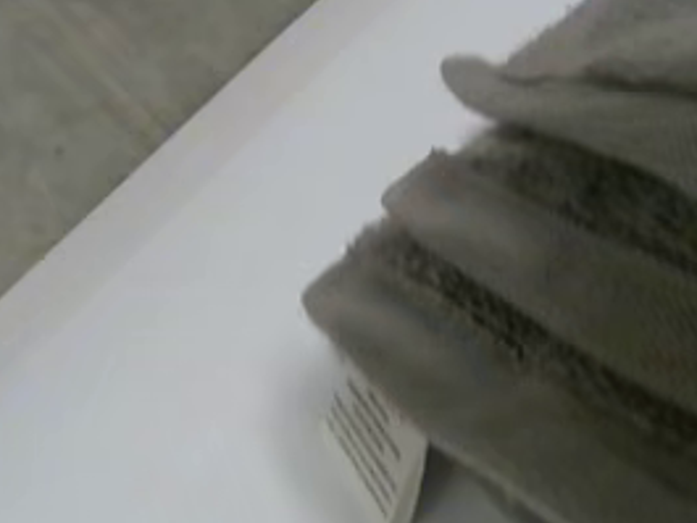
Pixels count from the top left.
Input: So how far away from us is the point at (77, 240) in this picture (millimeters)?
Output: Approximately 590 millimeters.
Input: Where along the depth axis is the point at (38, 395), counting from the camera (millimeters)?
Output: Approximately 430 millimeters.
Input: Which is nearest the camera out of the point at (190, 3) and the point at (9, 505)?
Output: The point at (9, 505).
Input: Which is further into the scene, the point at (19, 474) or the point at (114, 229)?
Output: The point at (114, 229).
Input: how far is it the point at (56, 416) to the point at (77, 240)
(Unit: millimeters)
Output: Approximately 209 millimeters.
Input: i need the depth for the point at (56, 416)
(Unit: millimeters)
Output: Approximately 397 millimeters.
Input: Roughly how far is the point at (9, 505) from the point at (38, 395) in the actual scene (millimeters)?
Output: Approximately 75 millimeters.
